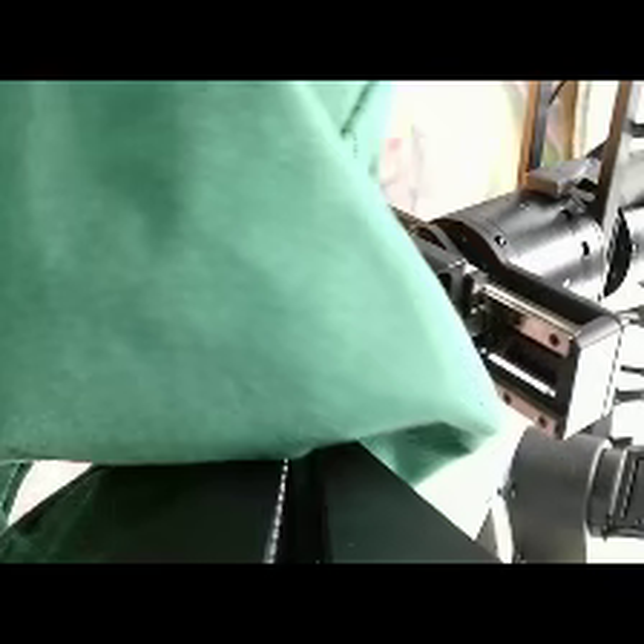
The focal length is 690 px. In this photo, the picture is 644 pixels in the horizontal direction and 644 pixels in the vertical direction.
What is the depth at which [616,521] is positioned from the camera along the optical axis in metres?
0.597

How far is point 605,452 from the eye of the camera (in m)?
0.622

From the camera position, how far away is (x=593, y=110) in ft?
2.095

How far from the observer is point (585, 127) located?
2.146 ft

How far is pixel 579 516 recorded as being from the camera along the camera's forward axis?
60.6 cm

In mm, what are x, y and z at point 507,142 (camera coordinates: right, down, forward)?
(171, -158, 570)

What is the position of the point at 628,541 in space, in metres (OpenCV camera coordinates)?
(0.293, 0.187, 0.618)

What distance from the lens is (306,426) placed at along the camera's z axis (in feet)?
0.450

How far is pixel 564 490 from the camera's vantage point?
0.614 metres

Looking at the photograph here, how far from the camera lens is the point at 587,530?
61.2 centimetres

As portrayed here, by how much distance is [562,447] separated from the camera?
638mm
